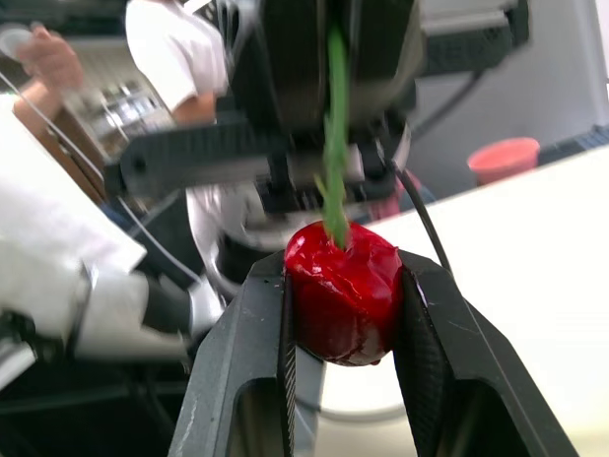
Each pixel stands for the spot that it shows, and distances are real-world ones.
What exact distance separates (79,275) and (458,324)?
270 mm

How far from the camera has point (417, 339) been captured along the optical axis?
0.07 meters

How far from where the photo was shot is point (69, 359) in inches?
10.42

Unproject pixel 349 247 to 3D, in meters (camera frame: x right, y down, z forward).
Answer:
(0.009, 0.004, 0.079)

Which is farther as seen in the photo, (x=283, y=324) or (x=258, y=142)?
(x=258, y=142)

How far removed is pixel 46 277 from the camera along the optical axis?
0.25m

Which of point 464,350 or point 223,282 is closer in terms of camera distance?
point 464,350

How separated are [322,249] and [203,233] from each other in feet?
0.65

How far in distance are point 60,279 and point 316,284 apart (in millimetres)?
242

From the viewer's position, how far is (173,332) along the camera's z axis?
0.963 feet

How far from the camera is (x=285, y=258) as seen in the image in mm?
80

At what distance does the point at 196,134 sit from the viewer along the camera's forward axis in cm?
10.7

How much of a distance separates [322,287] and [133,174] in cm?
6.9

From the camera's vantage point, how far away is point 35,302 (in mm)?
239

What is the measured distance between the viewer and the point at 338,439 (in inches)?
13.01

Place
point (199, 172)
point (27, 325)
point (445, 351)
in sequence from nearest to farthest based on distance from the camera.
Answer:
point (445, 351), point (199, 172), point (27, 325)

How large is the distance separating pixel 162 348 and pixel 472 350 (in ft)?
0.91

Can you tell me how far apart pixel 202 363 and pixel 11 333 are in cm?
24.1

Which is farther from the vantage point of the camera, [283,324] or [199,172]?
[199,172]

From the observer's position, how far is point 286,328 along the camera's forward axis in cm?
6.4

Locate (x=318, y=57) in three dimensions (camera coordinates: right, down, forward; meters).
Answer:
(0.003, -0.030, 0.068)

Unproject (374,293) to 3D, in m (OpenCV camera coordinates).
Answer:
(0.014, 0.012, 0.074)

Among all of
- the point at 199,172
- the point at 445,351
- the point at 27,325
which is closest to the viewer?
the point at 445,351
